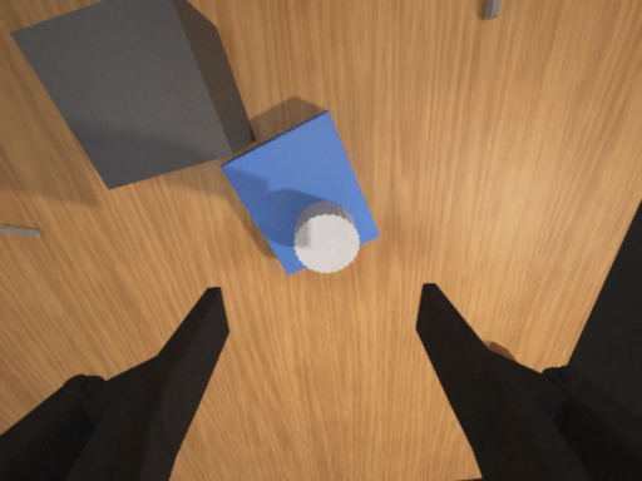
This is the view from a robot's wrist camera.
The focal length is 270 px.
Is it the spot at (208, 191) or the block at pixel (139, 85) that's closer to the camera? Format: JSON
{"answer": "block at pixel (139, 85)"}
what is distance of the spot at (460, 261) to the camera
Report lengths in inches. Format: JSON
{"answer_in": 8.4}
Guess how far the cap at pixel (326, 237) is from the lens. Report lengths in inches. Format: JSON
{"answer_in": 5.9}
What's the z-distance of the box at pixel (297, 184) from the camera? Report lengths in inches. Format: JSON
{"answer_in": 6.3}
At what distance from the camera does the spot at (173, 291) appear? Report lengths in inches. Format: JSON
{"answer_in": 8.4}
